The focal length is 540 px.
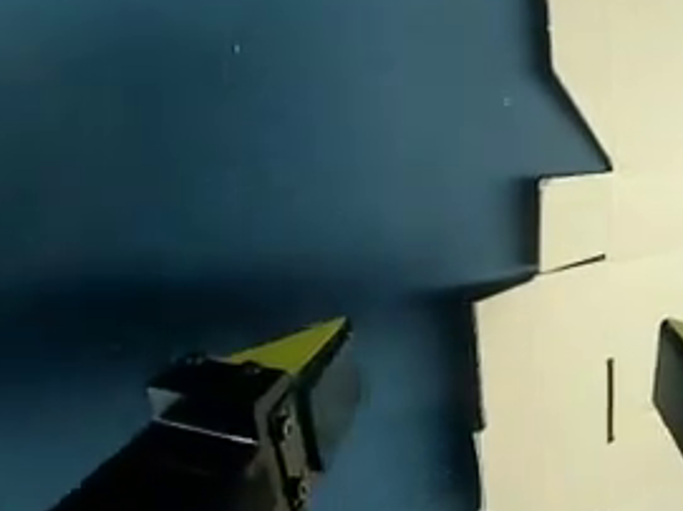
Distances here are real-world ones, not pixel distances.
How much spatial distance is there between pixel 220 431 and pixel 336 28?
137 mm

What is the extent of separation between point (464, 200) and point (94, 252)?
0.132 m

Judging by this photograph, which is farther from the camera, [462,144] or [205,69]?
[462,144]

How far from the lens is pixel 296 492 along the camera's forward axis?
9.5cm

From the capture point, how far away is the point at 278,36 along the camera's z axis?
0.545ft

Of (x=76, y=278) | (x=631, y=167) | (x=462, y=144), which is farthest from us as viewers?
(x=631, y=167)

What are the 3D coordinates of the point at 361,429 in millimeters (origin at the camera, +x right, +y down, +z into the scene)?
(4, 64, 189)

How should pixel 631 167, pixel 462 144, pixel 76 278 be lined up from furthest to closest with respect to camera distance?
pixel 631 167
pixel 462 144
pixel 76 278

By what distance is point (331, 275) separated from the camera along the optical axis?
18.0 centimetres

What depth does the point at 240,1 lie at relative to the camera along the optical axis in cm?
16.2

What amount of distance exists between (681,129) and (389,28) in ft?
0.508

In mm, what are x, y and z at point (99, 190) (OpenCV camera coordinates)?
(-80, -16, 159)

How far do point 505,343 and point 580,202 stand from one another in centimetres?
6.8

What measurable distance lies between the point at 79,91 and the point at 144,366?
0.290 feet

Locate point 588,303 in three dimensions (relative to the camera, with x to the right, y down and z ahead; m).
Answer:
(0.102, 0.023, 0.208)

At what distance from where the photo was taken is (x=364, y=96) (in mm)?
176

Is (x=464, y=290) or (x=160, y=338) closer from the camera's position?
(x=160, y=338)

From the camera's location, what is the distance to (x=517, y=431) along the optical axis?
0.645 feet

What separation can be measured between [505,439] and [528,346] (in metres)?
0.039

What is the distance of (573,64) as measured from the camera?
193 mm

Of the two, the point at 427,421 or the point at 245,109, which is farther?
the point at 427,421

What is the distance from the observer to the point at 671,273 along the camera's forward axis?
0.720 ft

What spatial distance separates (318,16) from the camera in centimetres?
16.9
